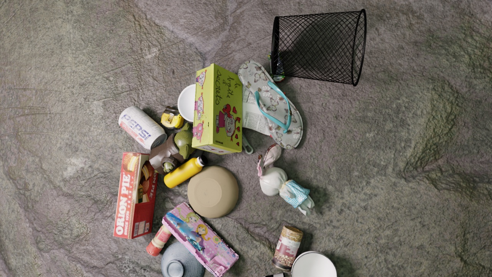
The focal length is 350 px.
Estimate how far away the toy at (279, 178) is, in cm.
94.4
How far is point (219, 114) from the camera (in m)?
0.909
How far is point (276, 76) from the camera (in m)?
0.970
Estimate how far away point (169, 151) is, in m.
0.957
